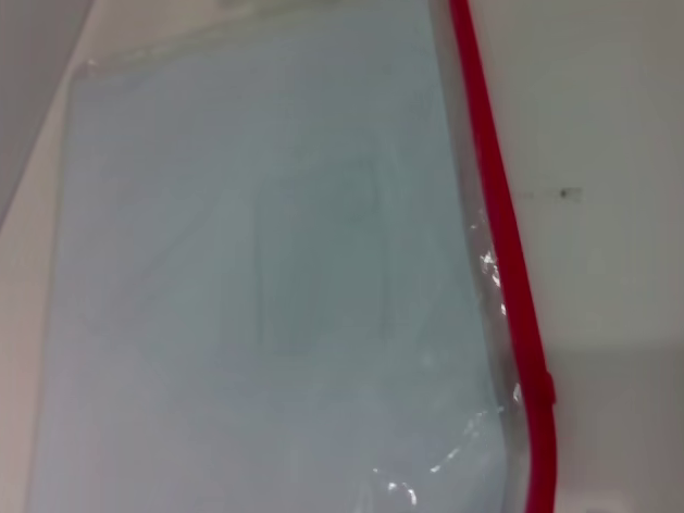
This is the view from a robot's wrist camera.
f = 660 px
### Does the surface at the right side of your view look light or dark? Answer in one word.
Light

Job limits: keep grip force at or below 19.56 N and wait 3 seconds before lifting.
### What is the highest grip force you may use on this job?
The highest grip force I may use is 19.56 N.

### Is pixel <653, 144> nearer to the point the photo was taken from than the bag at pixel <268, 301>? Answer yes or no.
Yes

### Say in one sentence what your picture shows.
It shows a close view of a see-through pouch with a red edge strip, lying on a pale surface.

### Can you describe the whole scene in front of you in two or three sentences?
A clear plastic pouch with a red strip along its right edge lies on a pale surface, and a flat, pale bluish-grey sheet seems to fill it. The plastic has a few shiny highlights near the strip and at the bottom. There is a small dark mark on the surface to the right.

